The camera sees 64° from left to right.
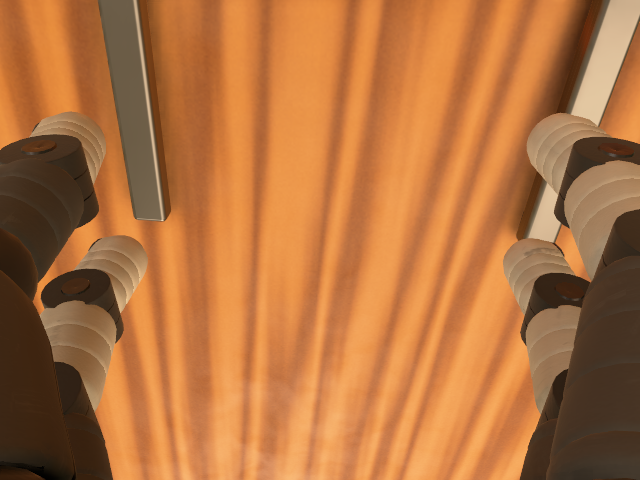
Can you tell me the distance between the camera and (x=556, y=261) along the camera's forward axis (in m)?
0.136

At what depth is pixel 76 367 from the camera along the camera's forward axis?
0.105m

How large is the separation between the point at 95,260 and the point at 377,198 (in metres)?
0.195

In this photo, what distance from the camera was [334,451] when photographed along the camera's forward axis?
443 millimetres

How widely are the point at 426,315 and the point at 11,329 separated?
0.314 meters

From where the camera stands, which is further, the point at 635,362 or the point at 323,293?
the point at 323,293

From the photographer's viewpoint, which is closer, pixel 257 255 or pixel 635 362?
pixel 635 362

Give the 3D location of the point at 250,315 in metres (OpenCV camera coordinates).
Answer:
(-0.049, 0.053, 0.360)

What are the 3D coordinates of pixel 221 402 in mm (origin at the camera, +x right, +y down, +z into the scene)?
(-80, 132, 413)

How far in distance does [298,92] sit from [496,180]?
124mm

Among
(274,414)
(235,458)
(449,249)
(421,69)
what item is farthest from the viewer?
(235,458)

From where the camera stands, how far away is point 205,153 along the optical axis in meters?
0.292

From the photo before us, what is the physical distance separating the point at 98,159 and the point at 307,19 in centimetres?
16.5

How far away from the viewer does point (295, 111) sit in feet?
0.906

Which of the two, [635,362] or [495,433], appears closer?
[635,362]

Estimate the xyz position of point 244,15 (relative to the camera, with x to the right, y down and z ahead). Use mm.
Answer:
(-37, -111, 251)

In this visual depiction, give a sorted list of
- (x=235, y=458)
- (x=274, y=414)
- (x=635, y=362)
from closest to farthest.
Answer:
(x=635, y=362), (x=274, y=414), (x=235, y=458)

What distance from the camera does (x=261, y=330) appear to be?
367mm

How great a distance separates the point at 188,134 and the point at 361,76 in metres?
0.101

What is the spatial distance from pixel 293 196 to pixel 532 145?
0.634 feet

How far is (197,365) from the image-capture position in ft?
1.280

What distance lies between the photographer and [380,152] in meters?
0.287

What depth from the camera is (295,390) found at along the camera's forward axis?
0.401m
